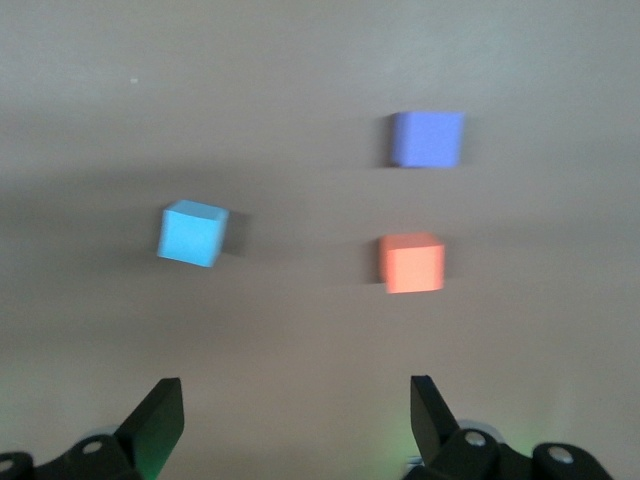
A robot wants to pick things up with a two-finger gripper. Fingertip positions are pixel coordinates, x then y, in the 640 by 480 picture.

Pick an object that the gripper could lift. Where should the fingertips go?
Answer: [[418, 171], [428, 103]]

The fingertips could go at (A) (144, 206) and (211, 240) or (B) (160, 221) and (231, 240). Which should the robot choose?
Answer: B

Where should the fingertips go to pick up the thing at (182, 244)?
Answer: [[161, 225], [230, 238]]

